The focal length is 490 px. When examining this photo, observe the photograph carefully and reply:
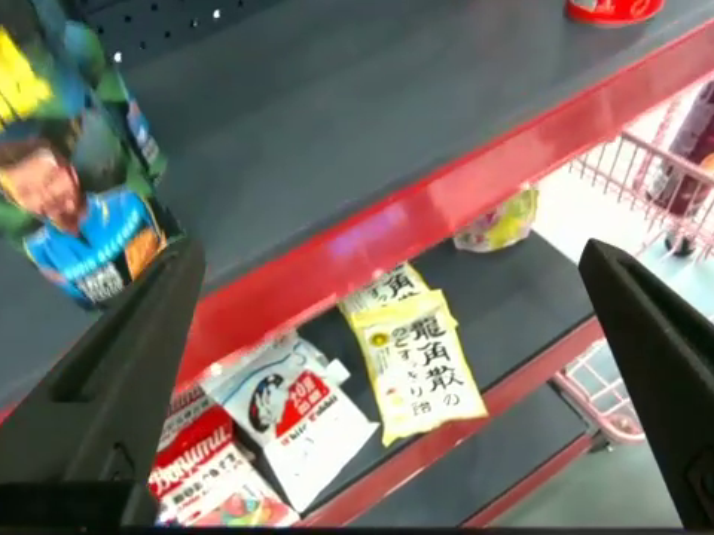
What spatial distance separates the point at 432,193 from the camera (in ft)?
0.96

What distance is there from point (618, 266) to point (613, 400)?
1.06 metres

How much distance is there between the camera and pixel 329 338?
0.71m

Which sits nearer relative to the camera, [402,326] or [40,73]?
[40,73]

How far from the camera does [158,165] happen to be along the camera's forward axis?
1.092ft

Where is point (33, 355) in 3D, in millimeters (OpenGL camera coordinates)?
(-169, -46, -255)

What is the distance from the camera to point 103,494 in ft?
0.21

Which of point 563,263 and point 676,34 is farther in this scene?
point 563,263

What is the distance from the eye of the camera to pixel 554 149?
32.0 cm

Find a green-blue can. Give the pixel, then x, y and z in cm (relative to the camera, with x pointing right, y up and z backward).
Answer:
(46, 162), at (-11.6, 3.9, -18.3)

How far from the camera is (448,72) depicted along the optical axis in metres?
0.35

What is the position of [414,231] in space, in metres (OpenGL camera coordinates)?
(0.035, 0.022, -0.296)

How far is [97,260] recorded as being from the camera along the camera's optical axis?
218 millimetres

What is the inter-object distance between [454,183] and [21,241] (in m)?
0.22

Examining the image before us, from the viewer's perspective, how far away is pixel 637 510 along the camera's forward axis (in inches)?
38.03

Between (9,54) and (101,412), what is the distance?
0.15 meters

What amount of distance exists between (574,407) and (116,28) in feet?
3.22

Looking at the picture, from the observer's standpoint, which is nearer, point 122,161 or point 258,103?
point 122,161
